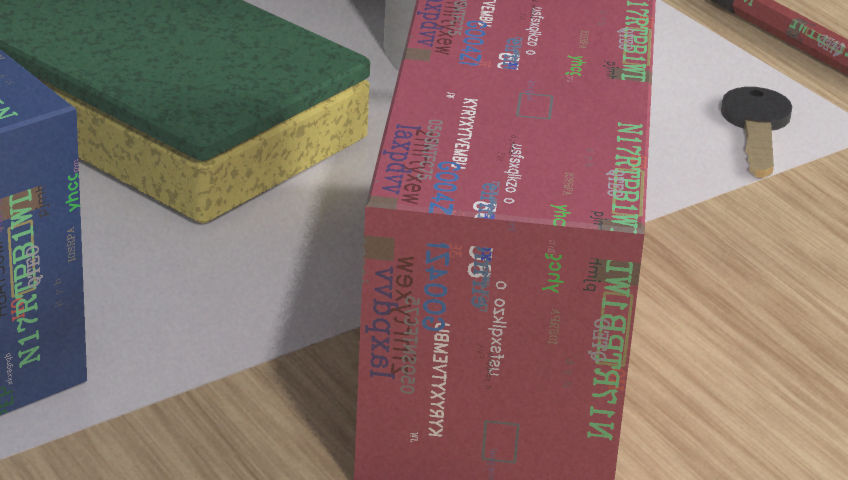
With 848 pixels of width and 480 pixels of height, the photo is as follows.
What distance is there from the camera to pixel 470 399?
0.496 m

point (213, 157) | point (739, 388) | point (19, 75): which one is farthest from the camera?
point (213, 157)

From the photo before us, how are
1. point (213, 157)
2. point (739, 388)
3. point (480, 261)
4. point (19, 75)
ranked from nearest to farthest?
point (480, 261)
point (19, 75)
point (739, 388)
point (213, 157)

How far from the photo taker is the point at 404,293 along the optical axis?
19.00 inches

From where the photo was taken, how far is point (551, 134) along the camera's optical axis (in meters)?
0.499

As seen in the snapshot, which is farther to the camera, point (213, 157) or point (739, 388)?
point (213, 157)

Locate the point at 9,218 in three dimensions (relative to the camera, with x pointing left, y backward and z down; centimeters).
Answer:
(9.2, -50.1, -0.5)

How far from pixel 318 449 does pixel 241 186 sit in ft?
0.346

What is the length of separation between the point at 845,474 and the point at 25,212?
0.651 feet

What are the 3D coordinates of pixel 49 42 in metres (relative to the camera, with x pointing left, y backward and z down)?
(0.105, -0.628, -0.055)

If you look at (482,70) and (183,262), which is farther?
(183,262)

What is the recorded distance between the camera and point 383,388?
1.630 feet

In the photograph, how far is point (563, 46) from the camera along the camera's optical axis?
0.535 meters

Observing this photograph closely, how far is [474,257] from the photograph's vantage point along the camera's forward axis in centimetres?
47.6

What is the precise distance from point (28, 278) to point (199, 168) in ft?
0.289

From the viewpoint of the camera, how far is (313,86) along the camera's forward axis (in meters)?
0.615

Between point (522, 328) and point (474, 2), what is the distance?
0.338 ft

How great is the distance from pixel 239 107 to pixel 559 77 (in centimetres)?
11.5

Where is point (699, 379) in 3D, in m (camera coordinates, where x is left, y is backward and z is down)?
(-0.068, -0.555, 0.034)

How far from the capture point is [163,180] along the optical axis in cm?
60.2

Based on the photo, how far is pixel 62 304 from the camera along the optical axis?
523 mm

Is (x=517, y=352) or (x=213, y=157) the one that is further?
(x=213, y=157)

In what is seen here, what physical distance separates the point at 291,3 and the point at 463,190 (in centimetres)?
24.9
